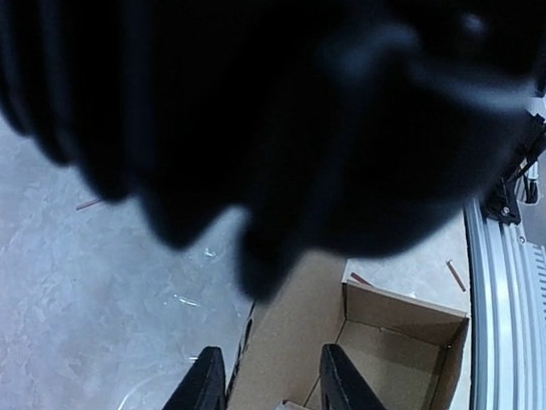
the box at [402, 341] left/right of gripper - Right.
gripper approach distance the box at [402, 341] - 5 inches.
